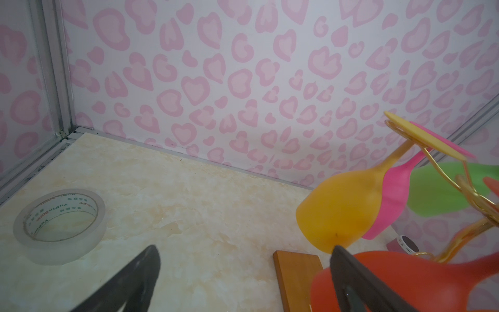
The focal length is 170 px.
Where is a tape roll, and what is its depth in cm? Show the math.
Location: (56, 250)
Edges: (48, 194), (75, 259)
Span in the image = sqrt((75 - 48)**2 + (259 - 194)**2) = 70 px
True span ~ 10.8 cm
Distance = focal length * true span / span in the image = 170 * 10.8 / 70 = 26.2 cm
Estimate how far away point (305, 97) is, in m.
0.51
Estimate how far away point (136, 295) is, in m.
0.08
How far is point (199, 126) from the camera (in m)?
0.52
